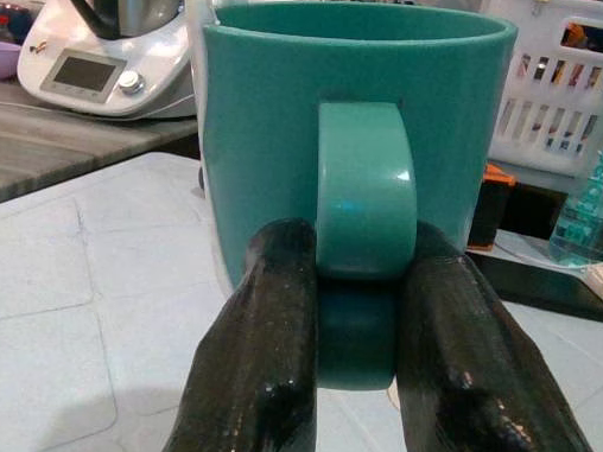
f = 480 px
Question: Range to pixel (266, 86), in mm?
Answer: It's about 97 mm away.

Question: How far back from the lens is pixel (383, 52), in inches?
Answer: Maybe 3.5 in.

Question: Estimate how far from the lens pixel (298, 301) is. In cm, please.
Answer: That's 6.9 cm.

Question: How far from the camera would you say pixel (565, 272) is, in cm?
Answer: That's 49.2 cm.

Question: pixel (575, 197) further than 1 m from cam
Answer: No.

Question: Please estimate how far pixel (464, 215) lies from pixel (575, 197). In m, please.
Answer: Somewhere around 0.462 m.

